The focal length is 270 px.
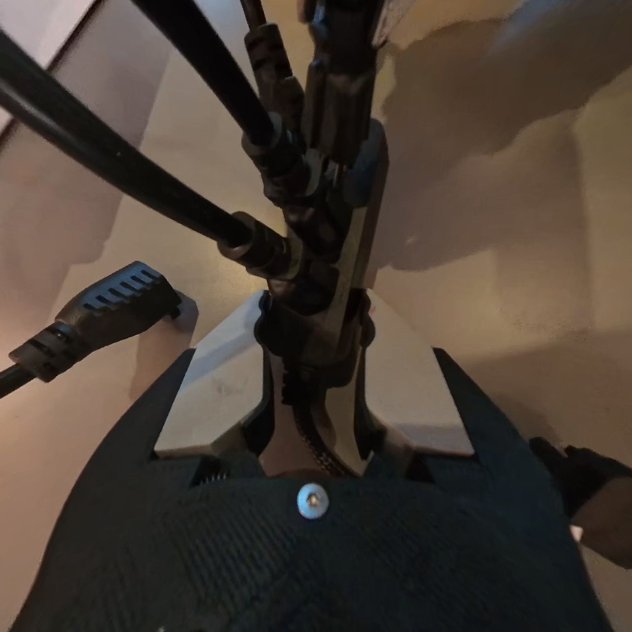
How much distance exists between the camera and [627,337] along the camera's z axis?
0.146m

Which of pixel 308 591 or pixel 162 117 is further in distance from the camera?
pixel 162 117

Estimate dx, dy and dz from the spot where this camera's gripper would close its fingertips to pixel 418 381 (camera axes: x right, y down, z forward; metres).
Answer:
(0.031, 0.034, -0.072)

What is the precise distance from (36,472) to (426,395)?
0.685ft

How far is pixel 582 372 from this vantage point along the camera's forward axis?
0.472ft

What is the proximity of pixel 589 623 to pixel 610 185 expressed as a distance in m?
0.219

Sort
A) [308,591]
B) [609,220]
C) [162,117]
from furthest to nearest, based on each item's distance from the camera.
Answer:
[162,117] → [609,220] → [308,591]

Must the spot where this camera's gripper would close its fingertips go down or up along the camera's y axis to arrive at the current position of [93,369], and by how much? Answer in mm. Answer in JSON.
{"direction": "down", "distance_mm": 46}

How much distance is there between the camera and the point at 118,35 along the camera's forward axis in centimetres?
18.7

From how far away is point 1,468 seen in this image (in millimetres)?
147

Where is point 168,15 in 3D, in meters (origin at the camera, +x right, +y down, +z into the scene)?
(-0.026, -0.053, 0.047)

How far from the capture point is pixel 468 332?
0.490ft

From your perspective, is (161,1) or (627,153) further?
(627,153)

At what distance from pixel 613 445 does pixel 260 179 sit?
0.246 metres

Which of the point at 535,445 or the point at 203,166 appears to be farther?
the point at 203,166

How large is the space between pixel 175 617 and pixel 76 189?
227mm

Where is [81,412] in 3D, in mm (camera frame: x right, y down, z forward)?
(-133, 55, 150)

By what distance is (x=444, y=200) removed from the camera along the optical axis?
162 mm

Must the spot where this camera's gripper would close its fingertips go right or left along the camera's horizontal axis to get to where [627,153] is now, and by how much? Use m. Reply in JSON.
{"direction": "right", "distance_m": 0.190}

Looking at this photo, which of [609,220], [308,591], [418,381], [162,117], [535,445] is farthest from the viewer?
[162,117]

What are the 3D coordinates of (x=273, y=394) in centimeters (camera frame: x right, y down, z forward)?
(-1.3, 2.4, 8.3)

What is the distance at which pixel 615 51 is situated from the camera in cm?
17.2

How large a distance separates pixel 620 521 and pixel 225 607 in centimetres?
14.0

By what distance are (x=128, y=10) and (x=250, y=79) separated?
10.8 cm

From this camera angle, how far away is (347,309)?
0.125 m

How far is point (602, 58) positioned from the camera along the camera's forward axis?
0.562 feet

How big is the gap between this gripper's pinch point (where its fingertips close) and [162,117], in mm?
157
